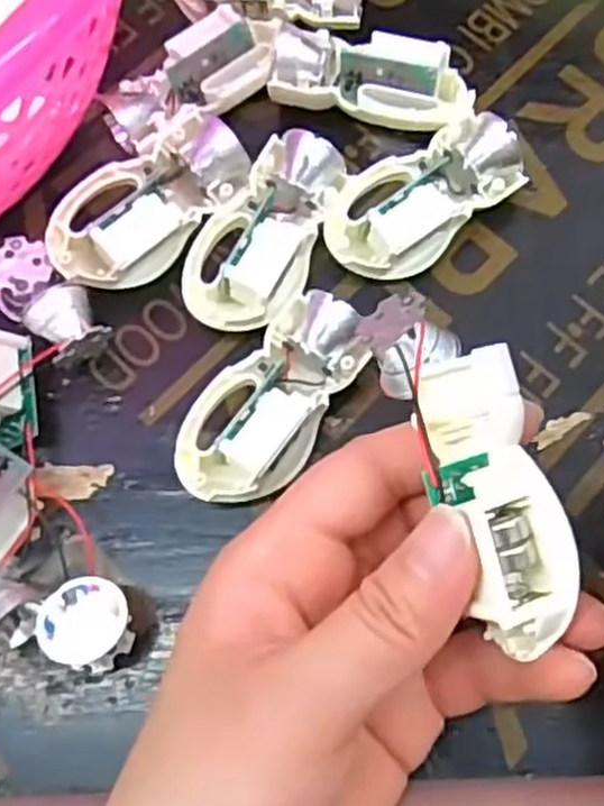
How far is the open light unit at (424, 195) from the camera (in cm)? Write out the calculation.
Edges: (330, 255), (521, 144)
Real span ~ 7.0 cm
Apparent span = sqrt((521 - 330)**2 + (255 - 144)**2) = 221 px
Focal length ~ 820 px
Distance from the camera = focal length * real span / apparent span = 820 * 7.0 / 221 = 26.0 cm
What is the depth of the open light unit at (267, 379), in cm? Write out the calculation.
Edges: (357, 312), (193, 495)
Real span ~ 7.2 cm
Apparent span = sqrt((357 - 193)**2 + (495 - 312)**2) = 246 px
Distance from the camera = focal length * real span / apparent span = 820 * 7.2 / 246 = 24.0 cm
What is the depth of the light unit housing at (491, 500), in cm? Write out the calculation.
Edges: (447, 360), (545, 653)
Real span ~ 6.6 cm
Apparent span = sqrt((545 - 447)**2 + (653 - 360)**2) = 309 px
Distance from the camera = focal length * real span / apparent span = 820 * 6.6 / 309 = 17.5 cm
